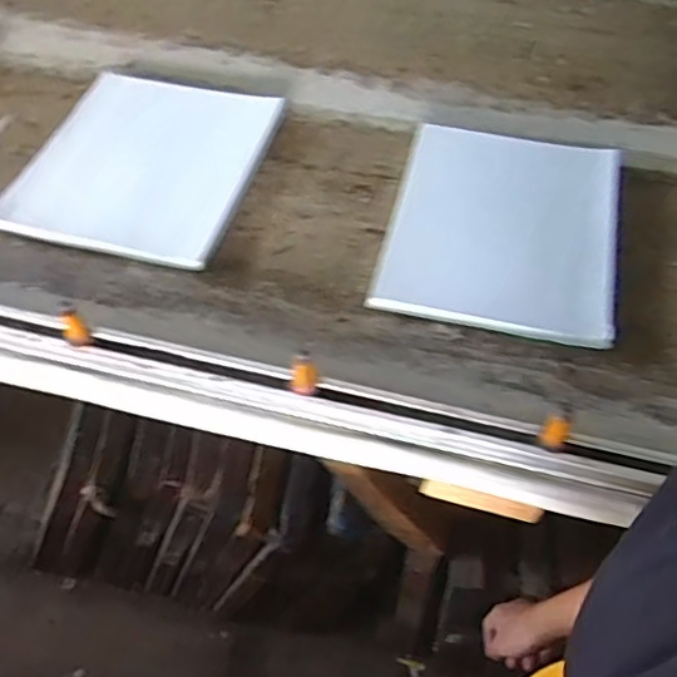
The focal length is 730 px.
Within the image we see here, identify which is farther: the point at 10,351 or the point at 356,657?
the point at 356,657

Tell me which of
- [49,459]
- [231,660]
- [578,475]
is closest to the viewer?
[578,475]

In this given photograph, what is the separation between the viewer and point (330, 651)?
130.0cm

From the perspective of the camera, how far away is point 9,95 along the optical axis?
0.847 meters

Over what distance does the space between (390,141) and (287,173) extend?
0.419ft

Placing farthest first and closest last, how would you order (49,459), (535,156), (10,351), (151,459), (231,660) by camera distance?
1. (49,459)
2. (231,660)
3. (151,459)
4. (535,156)
5. (10,351)

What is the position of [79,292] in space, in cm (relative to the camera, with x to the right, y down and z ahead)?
(-24.0, -4.2, 67.4)

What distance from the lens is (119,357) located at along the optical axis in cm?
58.5

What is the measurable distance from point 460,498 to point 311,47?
601 mm

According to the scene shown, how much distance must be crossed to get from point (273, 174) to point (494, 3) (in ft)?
1.652

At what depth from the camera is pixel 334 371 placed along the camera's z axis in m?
0.618

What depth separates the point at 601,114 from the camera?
87.3 centimetres

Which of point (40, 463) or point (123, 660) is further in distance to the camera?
point (40, 463)

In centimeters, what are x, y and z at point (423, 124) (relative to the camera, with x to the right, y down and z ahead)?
(9.3, -23.5, 80.6)

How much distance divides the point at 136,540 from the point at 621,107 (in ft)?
3.104

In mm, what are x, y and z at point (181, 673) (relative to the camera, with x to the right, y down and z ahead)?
(-277, 591, 1277)

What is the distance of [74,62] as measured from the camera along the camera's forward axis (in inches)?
35.48

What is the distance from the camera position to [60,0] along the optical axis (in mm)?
1056

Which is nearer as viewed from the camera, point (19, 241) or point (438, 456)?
point (438, 456)

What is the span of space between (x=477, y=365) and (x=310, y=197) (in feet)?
0.843

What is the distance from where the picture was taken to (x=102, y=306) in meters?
0.655

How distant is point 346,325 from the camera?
65.1cm

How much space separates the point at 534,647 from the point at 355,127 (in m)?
0.569
